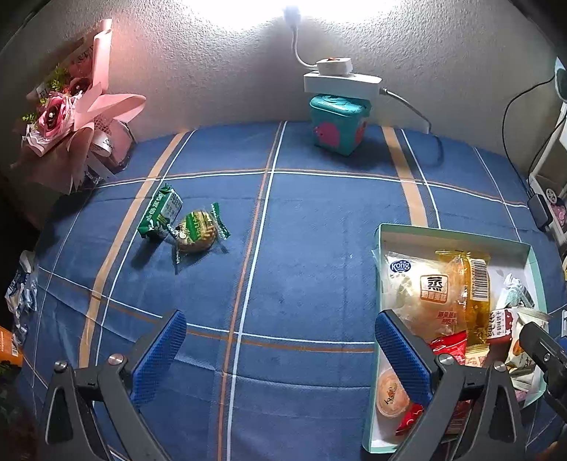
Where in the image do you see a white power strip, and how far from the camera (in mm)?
[341, 80], 267 mm

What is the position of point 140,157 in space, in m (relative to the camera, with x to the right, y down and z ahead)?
(-0.319, -0.171, 0.418)

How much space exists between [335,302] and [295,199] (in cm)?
14.3

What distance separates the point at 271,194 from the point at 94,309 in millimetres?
314

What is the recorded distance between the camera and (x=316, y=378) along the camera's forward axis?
0.177 meters

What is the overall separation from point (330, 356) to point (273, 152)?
1.000 ft

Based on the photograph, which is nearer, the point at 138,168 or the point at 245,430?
the point at 245,430

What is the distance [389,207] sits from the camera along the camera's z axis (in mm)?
276

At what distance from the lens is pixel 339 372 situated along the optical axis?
178mm

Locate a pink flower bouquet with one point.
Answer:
(70, 115)

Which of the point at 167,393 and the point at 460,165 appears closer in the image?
the point at 167,393

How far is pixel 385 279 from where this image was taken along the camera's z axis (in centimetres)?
18.8

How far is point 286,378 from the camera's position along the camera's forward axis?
180mm

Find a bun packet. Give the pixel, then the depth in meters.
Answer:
[420, 288], 0.159 meters

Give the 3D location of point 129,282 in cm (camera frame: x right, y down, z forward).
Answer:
(-20.8, 6.7, 24.8)

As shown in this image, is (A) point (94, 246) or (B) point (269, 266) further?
(A) point (94, 246)

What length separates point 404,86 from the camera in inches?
12.30

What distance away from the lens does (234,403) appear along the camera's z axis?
0.546 ft

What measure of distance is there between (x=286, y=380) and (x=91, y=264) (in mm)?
347

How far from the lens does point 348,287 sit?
22.6 cm

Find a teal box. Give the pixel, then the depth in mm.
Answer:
[339, 128], 304 mm
